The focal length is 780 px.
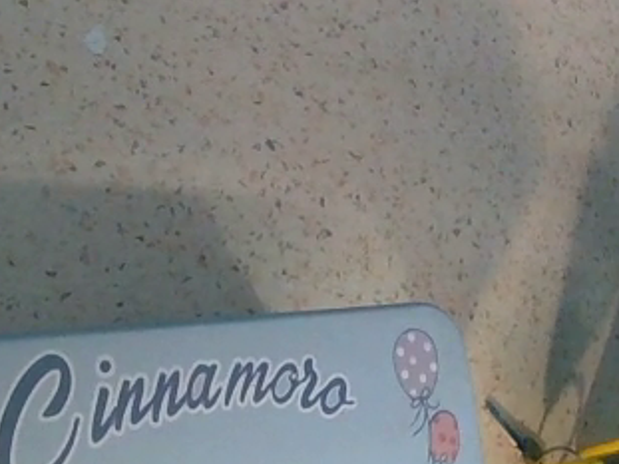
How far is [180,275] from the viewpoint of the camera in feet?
0.817

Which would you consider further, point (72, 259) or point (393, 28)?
point (393, 28)

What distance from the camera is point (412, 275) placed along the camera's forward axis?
31.3 centimetres

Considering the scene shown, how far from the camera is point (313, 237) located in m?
0.285

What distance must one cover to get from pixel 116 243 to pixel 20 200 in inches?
1.28

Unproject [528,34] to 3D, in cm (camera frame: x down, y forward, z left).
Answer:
(-9.9, 39.1, -11.0)

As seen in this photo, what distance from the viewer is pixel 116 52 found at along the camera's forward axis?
0.246 meters

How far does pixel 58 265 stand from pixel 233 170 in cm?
7.2

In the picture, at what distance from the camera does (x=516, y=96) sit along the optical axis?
37.6 centimetres

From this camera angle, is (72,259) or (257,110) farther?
(257,110)

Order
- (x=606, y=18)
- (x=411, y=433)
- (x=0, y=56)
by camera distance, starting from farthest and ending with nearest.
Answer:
1. (x=606, y=18)
2. (x=0, y=56)
3. (x=411, y=433)

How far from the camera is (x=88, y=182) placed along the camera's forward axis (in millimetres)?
234

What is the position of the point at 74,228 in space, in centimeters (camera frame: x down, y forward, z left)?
(-0.1, 22.9, 7.0)

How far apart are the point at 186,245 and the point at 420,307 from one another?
8.3 cm

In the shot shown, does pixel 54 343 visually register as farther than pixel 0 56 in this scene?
No

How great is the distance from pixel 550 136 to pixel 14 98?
263 mm

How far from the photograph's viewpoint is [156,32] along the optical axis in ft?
0.842

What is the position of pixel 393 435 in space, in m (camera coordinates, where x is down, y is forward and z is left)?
(0.047, 0.193, -0.019)

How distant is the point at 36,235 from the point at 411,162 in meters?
0.161

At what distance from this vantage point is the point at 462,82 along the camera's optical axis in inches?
13.87

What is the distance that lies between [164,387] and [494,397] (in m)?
0.204

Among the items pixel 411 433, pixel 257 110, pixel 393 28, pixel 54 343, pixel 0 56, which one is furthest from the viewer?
pixel 393 28

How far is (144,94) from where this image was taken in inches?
9.86
